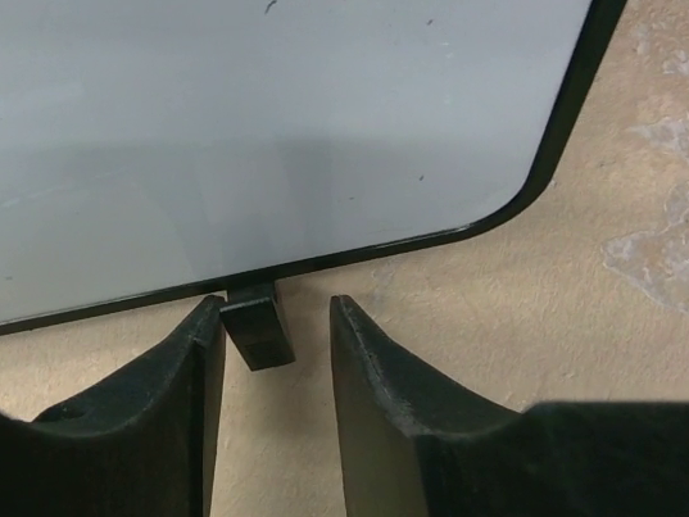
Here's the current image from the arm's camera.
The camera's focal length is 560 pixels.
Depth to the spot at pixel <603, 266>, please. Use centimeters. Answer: 17.5
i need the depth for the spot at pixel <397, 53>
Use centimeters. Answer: 9.8
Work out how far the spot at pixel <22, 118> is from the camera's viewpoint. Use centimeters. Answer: 9.0
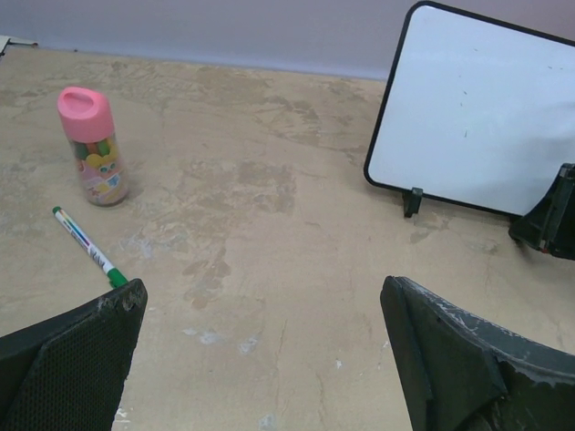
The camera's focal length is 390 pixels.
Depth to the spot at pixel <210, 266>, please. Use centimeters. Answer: 40.5
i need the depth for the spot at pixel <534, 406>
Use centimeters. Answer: 6.1
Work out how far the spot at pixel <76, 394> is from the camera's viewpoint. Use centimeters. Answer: 9.4
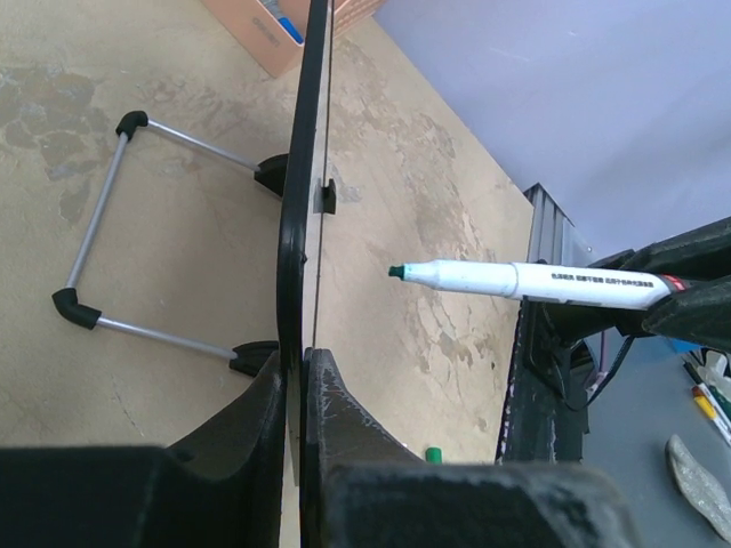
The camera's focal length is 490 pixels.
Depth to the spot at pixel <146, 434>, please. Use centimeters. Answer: 24.4
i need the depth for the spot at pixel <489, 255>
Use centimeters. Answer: 60.4
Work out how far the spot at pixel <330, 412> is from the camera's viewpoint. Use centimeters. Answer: 9.7
